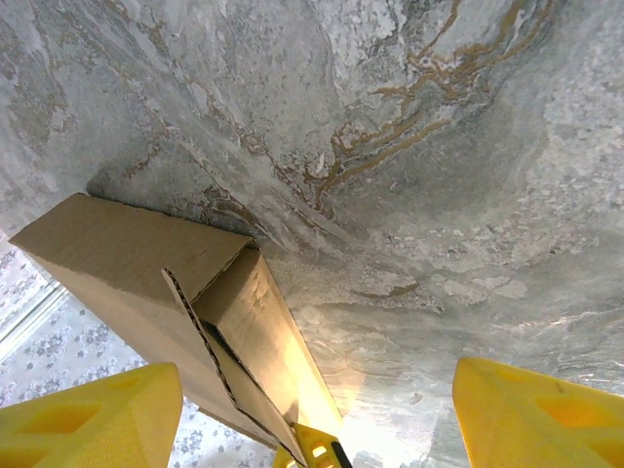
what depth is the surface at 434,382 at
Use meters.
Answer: 0.217 meters.
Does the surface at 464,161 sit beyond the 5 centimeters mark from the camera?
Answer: Yes.
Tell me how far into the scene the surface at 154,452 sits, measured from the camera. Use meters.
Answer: 0.080 meters.
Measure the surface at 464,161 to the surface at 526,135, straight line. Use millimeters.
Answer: 17 millimeters.
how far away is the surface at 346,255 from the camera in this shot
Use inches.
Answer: 6.5 inches.
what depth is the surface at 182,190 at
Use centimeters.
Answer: 19.5 centimeters.
